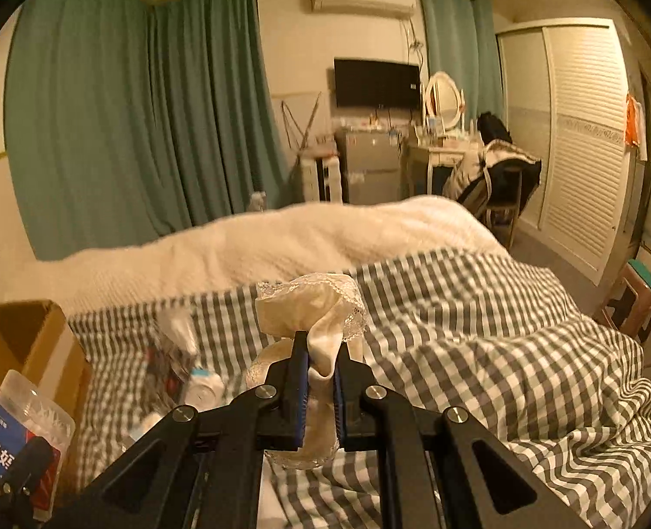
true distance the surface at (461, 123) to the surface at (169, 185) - 2.550 m
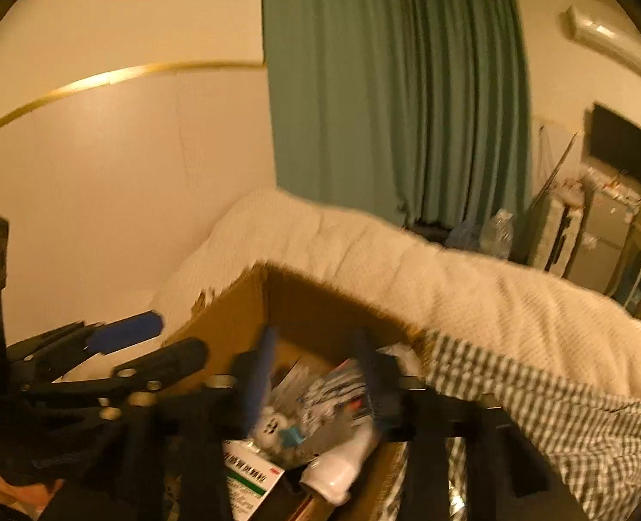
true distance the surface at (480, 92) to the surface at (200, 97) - 1.946 m
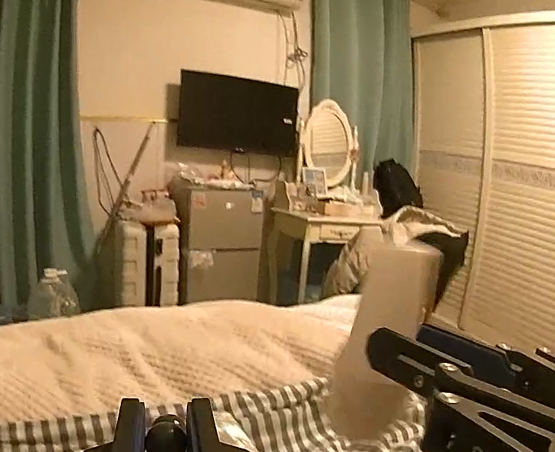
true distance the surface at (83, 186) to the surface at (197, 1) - 1.250 m
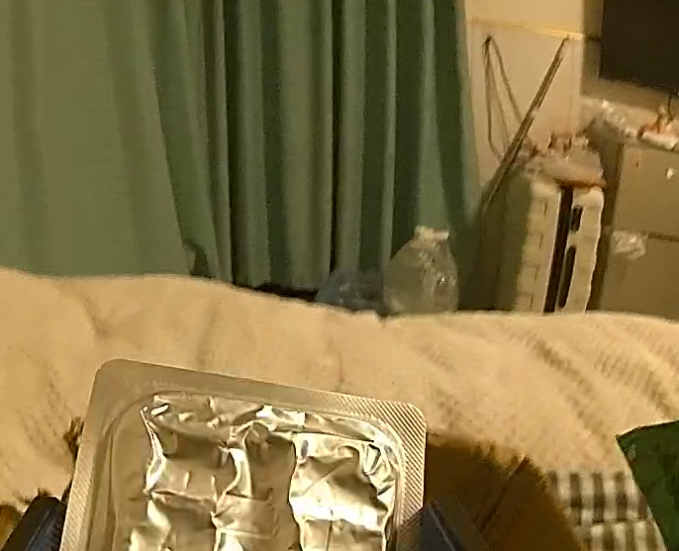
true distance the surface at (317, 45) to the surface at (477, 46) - 0.581 m
